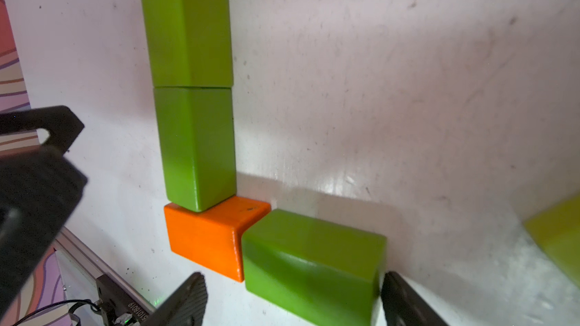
The orange block at <206, 237> right of the gripper?
A. Yes
B. No
Answer: B
What depth would a depth sensor at the camera report for the green block at <309, 268>?
A. 13 cm
B. 9 cm
C. 26 cm
D. 19 cm
Answer: B
